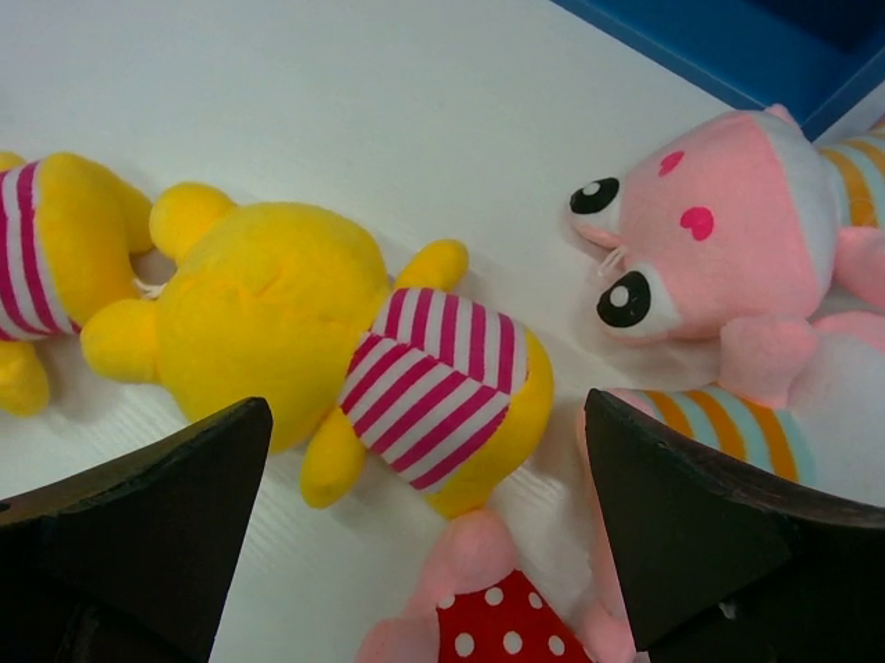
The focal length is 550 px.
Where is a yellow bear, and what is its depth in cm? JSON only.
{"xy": [281, 310], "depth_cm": 21.7}
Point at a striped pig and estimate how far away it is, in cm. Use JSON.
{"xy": [791, 408], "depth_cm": 21.8}
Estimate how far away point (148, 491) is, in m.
0.089
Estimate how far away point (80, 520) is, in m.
0.073
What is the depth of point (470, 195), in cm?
31.5
